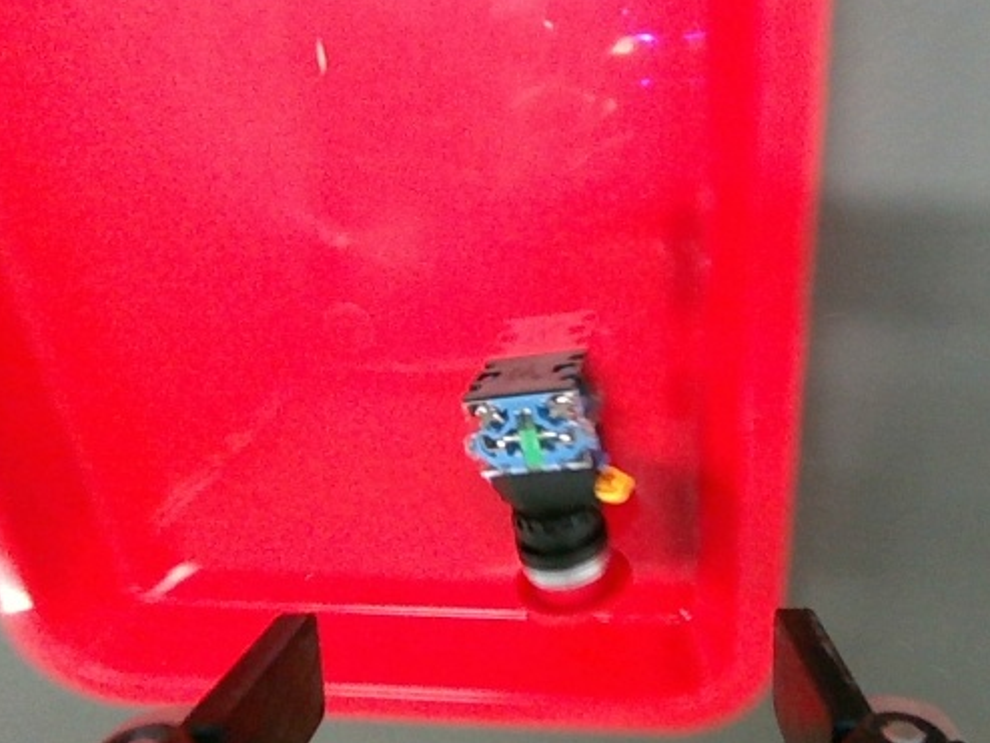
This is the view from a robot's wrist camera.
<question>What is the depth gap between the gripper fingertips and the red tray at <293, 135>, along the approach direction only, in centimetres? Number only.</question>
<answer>6.3</answer>
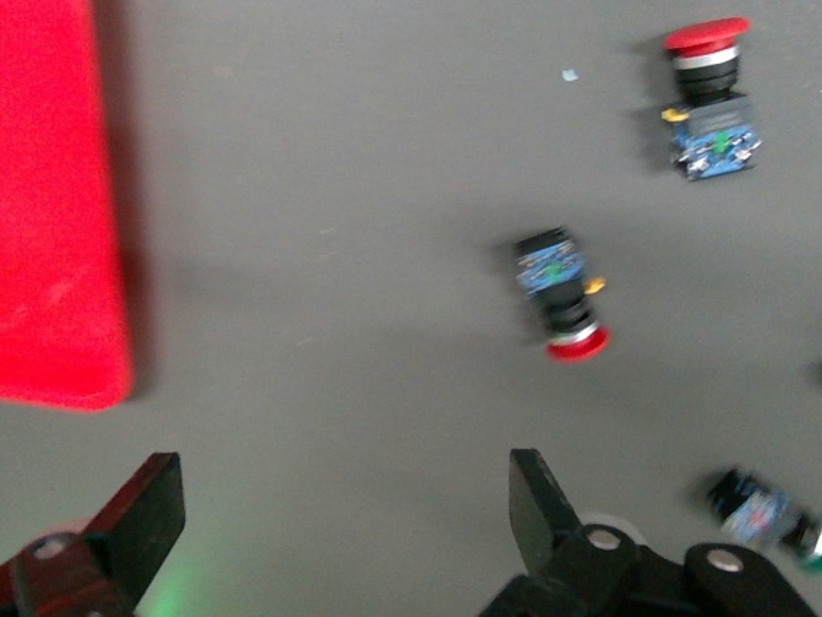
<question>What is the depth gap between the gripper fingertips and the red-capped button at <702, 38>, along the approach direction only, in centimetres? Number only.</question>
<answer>12.4</answer>
